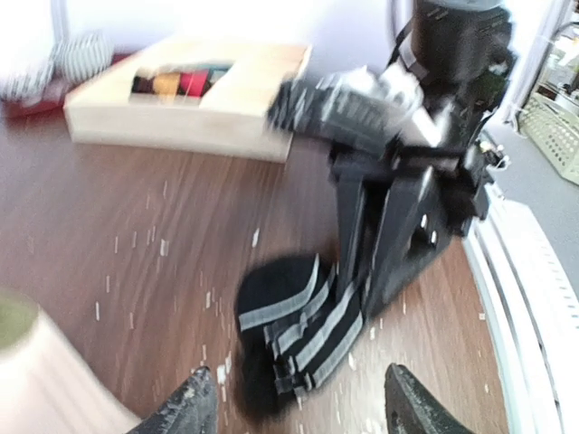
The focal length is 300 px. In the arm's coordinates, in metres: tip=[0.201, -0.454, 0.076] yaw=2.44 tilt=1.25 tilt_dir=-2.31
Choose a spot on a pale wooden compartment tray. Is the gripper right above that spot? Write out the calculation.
Pale wooden compartment tray: at (223, 122)
Going straight down, the gripper lands at: (286, 416)
Gap right in the image ≈ -0.074 m
Gap up in the image ≈ 0.236 m
Image right, in the arm's axes = (cos(yaw), sin(yaw)) = (cos(2.44), sin(2.44)) = (-0.764, 0.645)
Image up, in the arm's axes = (-sin(yaw), cos(yaw)) = (-0.645, -0.764)
Move = gap right × image right + gap up × image up = -0.074 × (-0.764, 0.645) + 0.236 × (-0.645, -0.764) = (-0.096, -0.228) m
New position = tip + move = (0.201, -0.454) + (-0.096, -0.228) = (0.105, -0.682) m
Distance to move = √((-0.096)² + (-0.228)²) = 0.247 m
Lined up (within 0.02 m)? 0.247 ≥ 0.02, so no
